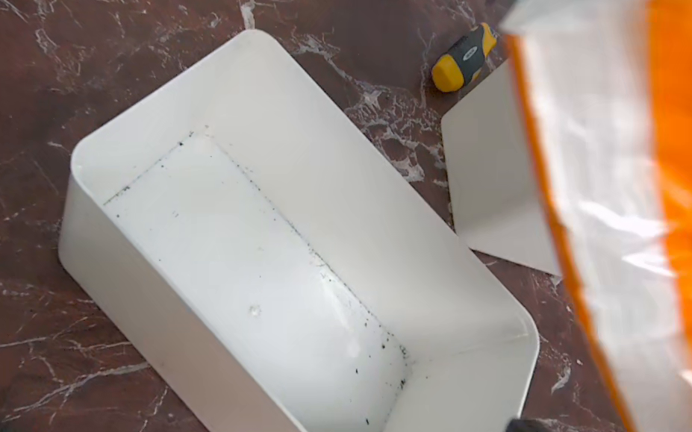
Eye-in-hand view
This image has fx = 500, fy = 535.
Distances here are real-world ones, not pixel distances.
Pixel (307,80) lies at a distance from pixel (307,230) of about 10.4 cm.
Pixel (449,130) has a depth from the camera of 45.6 cm.
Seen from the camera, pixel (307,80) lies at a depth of 25.8 cm.
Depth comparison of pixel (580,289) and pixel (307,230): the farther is pixel (307,230).
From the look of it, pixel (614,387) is 17.4 cm from the camera.
